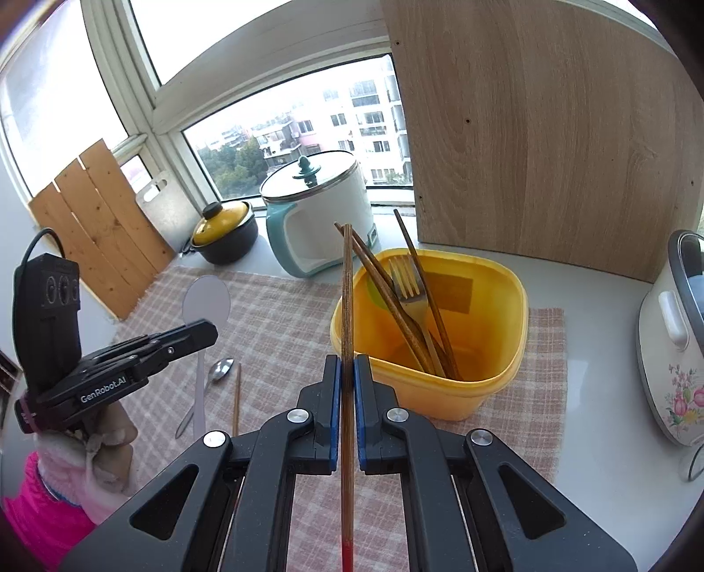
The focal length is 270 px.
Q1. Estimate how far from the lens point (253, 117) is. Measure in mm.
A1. 510 mm

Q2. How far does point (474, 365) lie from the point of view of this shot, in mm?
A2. 278 mm

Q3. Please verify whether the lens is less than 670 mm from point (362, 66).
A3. yes

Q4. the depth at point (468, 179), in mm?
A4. 334 mm

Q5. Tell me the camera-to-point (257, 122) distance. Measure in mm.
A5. 518 mm

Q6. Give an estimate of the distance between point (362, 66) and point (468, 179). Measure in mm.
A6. 278 mm

